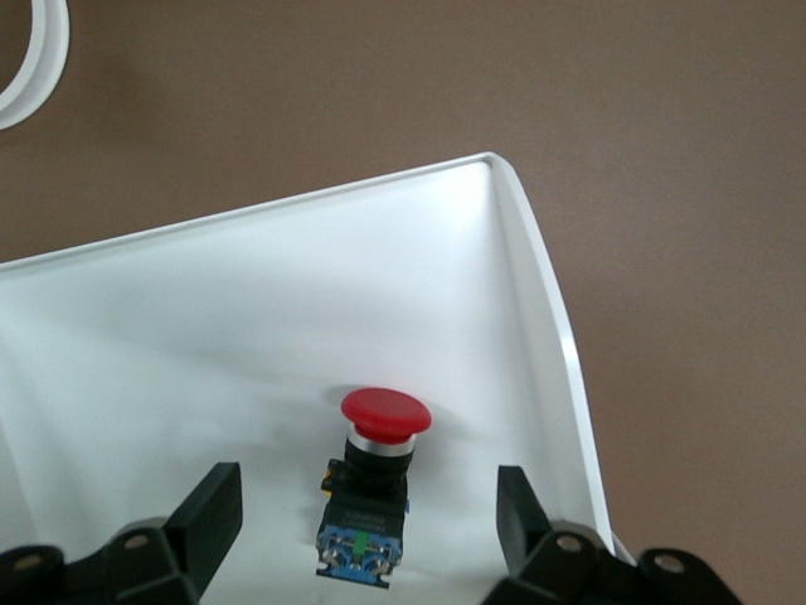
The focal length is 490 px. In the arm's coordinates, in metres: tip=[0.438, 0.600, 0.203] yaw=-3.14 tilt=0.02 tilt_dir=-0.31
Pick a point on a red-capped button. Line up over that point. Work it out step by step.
Red-capped button: pixel (384, 415)
Spot straight below the gripper: (380, 440)
Offset right in the image ≈ 0.002 m
Offset up in the image ≈ 0.010 m
Image right, in the arm's axes = (cos(yaw), sin(yaw)) = (cos(-3.14), sin(-3.14)) = (-1.000, -0.002)
Image up, in the arm's axes = (-sin(yaw), cos(yaw)) = (0.002, -1.000)
Move = offset right × image right + offset up × image up = 0.002 × (-1.000, -0.002) + 0.010 × (0.002, -1.000) = (-0.002, -0.010) m
New position = tip + move = (0.438, 0.600) + (-0.002, -0.010) = (0.436, 0.590) m
Length of the move = √((-0.002)² + (-0.010)²) = 0.010 m
Lined up to begin with (within 0.02 m)? 0.010 < 0.02, so yes
